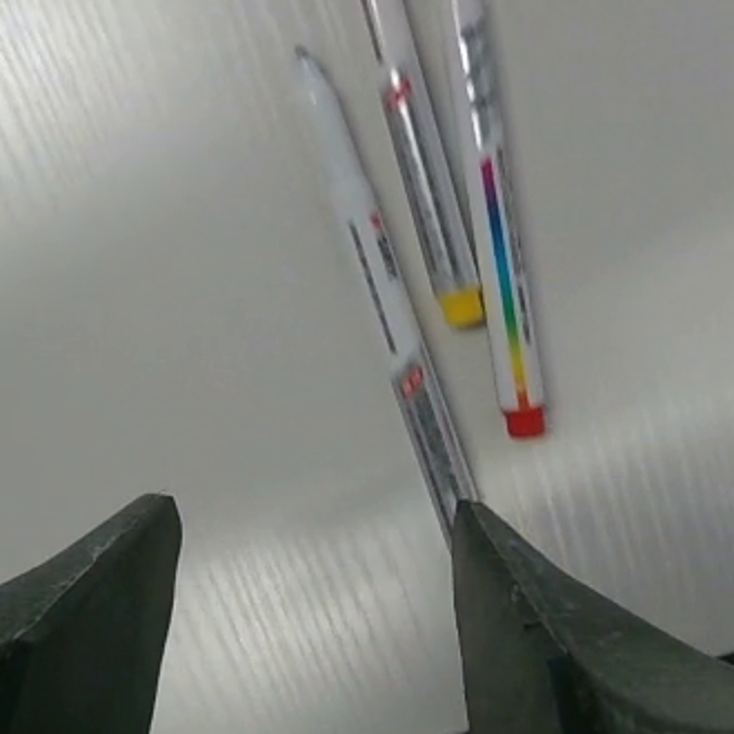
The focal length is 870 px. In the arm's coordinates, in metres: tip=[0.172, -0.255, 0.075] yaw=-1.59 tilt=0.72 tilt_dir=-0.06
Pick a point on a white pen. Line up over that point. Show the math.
White pen: pixel (412, 374)
Spot straight below the gripper: (348, 454)
Error right in the picture ≈ 0.015 m
Error up in the picture ≈ 0.019 m
Picture right, in the arm's axes = (cos(yaw), sin(yaw)) = (cos(-1.59), sin(-1.59)) = (-0.019, -1.000)
Picture up, in the arm's axes = (-sin(yaw), cos(yaw)) = (1.000, -0.019)
Move = error right · picture right + error up · picture up = 0.015 · (-0.019, -1.000) + 0.019 · (1.000, -0.019) = (0.019, -0.015) m
New position = tip + move = (0.172, -0.255) + (0.019, -0.015) = (0.191, -0.270) m
Distance to move = √(0.019² + (-0.015)²) = 0.024 m
Lined up before the move (within 0.02 m)? 0.024 ≥ 0.02, so no
